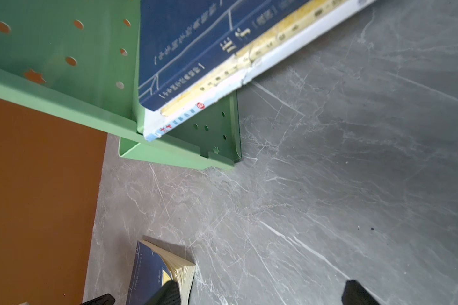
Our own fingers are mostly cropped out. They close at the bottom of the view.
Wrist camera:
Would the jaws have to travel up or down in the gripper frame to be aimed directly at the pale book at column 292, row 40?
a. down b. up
b
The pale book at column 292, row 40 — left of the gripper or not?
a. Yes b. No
b
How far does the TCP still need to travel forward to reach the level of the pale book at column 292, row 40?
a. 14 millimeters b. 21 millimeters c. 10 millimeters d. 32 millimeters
d
